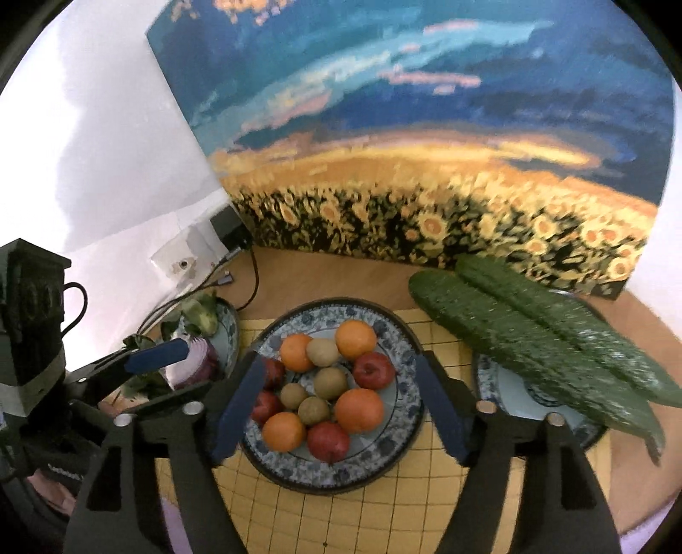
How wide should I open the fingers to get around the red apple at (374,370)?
29 millimetres

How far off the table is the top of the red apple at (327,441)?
33 millimetres

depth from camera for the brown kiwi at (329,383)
194 millimetres

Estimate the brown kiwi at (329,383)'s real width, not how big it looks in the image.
27 millimetres

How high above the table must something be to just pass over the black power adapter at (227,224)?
89 millimetres

